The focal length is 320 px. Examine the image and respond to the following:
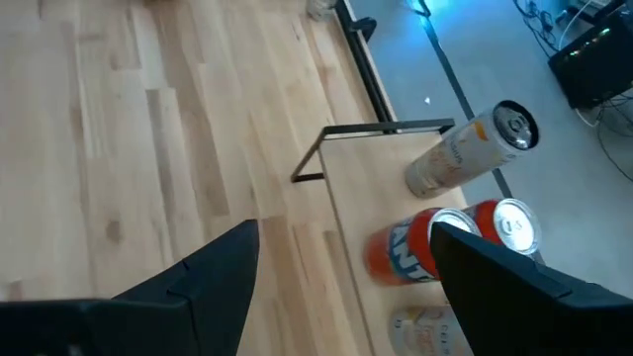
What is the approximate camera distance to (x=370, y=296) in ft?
1.178

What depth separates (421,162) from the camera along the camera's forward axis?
40.4cm

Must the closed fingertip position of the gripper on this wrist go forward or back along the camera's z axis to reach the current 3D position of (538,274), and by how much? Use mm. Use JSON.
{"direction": "back", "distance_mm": 40}

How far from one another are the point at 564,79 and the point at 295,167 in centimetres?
282.5

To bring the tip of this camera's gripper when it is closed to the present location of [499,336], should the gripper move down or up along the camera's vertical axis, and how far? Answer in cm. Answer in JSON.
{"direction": "down", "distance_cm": 1.8}

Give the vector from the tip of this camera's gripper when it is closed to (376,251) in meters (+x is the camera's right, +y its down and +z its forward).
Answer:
(0.046, 0.059, 0.231)

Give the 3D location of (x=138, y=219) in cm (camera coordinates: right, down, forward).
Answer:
(-25.7, 5.6, 44.5)

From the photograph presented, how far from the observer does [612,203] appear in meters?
2.159

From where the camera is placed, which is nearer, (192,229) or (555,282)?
(555,282)

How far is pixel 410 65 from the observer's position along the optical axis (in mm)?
2017

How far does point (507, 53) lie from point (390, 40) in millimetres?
1039

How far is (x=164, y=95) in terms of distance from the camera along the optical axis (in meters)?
0.522

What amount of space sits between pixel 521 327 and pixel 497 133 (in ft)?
0.884

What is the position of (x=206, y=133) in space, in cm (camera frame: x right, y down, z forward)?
(-19.0, -7.5, 52.2)

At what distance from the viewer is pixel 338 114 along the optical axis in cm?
62.2

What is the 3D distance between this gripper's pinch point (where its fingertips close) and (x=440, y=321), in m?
0.218

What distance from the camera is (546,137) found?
218.9 centimetres

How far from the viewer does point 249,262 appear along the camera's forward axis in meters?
0.092

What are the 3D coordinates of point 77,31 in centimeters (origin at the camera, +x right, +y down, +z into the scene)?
(-39.7, -23.8, 51.2)

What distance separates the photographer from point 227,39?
0.602 m

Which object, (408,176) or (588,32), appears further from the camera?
(588,32)

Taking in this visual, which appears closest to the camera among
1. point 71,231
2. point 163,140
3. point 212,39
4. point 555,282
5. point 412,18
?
point 555,282

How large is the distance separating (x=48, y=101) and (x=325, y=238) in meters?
0.460

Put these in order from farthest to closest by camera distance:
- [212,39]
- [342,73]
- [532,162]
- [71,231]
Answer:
[532,162] → [342,73] → [212,39] → [71,231]

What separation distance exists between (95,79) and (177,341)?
578 millimetres

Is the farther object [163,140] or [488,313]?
[163,140]

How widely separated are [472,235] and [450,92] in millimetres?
2172
